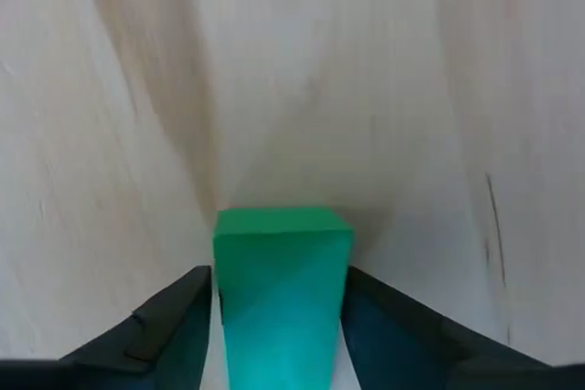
fingertips to the green block seen at (281, 298) (centimeters) ... 1.2
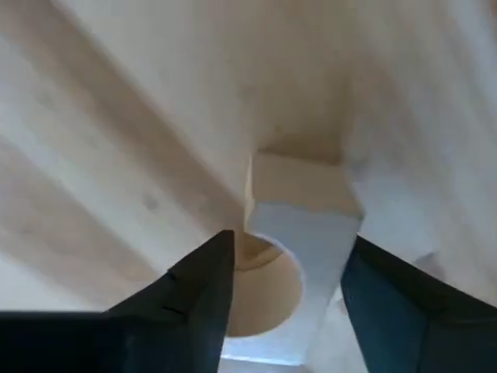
fingertips to the plain block seen at (296, 211) (centimeters) ... 3.3
